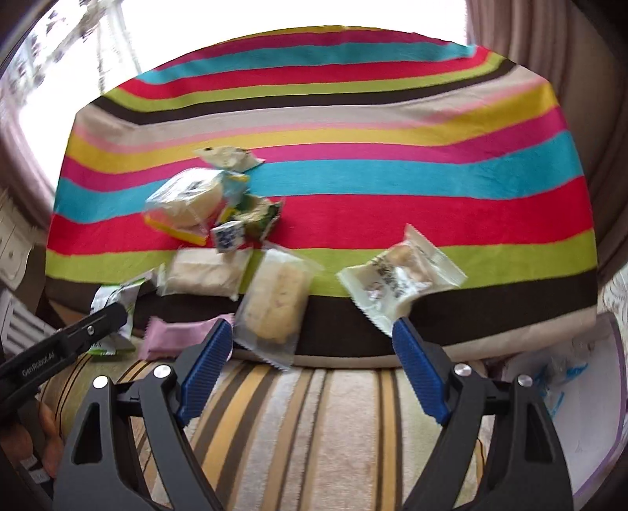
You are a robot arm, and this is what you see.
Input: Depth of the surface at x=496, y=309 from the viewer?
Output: About 156 mm.
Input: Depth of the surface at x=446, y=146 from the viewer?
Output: About 278 mm.
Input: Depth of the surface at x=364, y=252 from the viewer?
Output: About 199 mm.
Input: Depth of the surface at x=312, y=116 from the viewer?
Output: About 348 mm.
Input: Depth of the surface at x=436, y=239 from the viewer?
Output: About 201 mm.
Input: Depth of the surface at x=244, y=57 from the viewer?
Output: About 398 mm.
